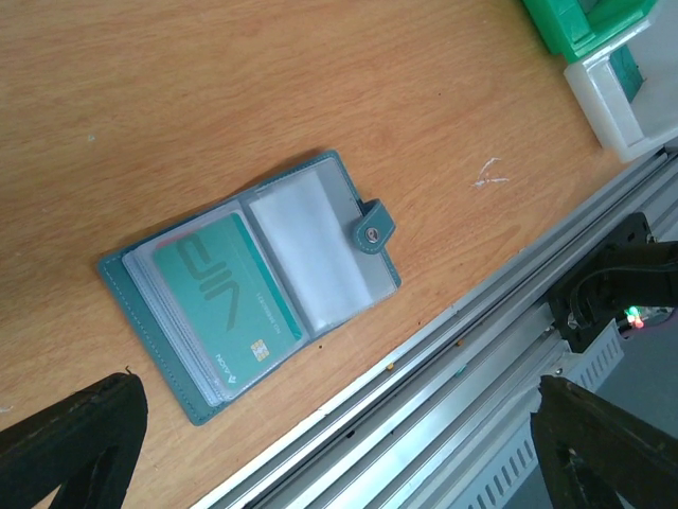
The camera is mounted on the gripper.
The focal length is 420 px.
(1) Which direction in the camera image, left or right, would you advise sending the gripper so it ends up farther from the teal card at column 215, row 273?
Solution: right
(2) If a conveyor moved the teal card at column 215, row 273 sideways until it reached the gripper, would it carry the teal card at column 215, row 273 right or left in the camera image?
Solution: right
